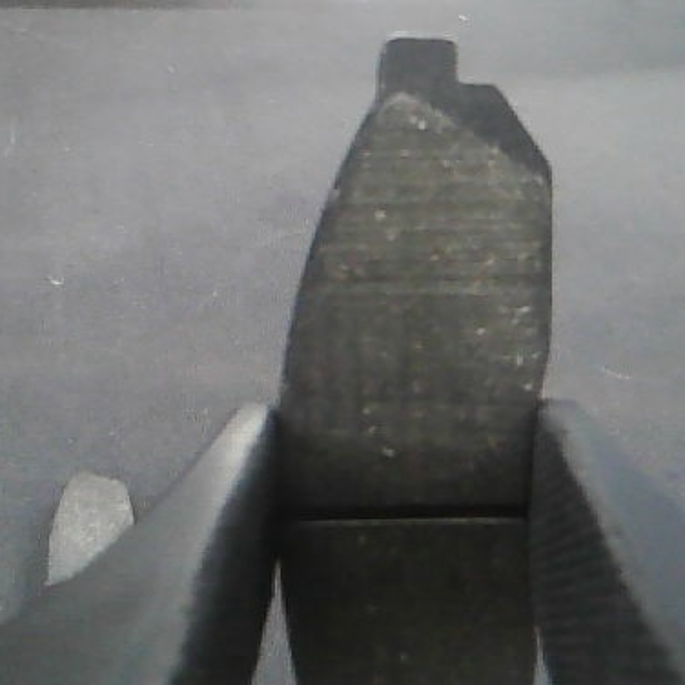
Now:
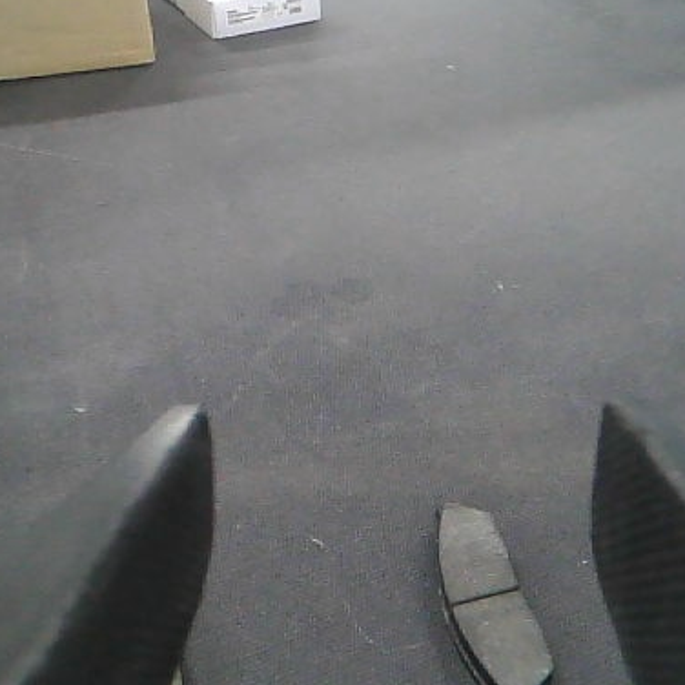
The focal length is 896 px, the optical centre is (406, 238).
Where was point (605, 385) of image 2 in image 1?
[581, 332]
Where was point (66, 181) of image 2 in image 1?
[63, 67]
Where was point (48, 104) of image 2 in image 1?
out of view
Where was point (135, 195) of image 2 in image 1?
[132, 91]
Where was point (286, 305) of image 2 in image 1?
[274, 215]
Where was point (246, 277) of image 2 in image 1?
[237, 184]
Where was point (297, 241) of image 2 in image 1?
[292, 157]
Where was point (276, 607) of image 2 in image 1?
hidden
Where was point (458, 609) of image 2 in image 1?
hidden
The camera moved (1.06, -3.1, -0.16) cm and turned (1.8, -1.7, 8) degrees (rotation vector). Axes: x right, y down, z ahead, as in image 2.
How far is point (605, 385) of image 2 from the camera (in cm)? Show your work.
Match in image 1: (581, 332)
Lens distortion: small
Without the rotation = (581, 332) rotated by (-1.8, 1.7, -8) degrees = (623, 334)
Shift in y = 334 − 385 = -51 px
Pixels from centre = 334 − 238 = 96 px
Depth = (focal length × move down − pixels from centre × move ahead) / shift = (896 × (-3.1) − 96 × (-0.16)) / (-51) = (-2777.6 − (-15.36)) / (-51) = -2762.24 / (-51) = 54.2 cm
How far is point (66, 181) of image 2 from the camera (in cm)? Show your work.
Match in image 1: (63, 67)
Lens distortion: small
Without the rotation = (63, 67) rotated by (-1.8, 1.7, -8) degrees = (76, 144)
Shift in y = 144 − 181 = -37 px
Pixels from centre = 144 − 238 = -94 px
Depth = (focal length × move down − pixels from centre × move ahead) / shift = (896 × (-3.1) − (-94) × (-0.16)) / (-37) = (-2777.6 − 15.04) / (-37) = -2792.64 / (-37) = 75.5 cm
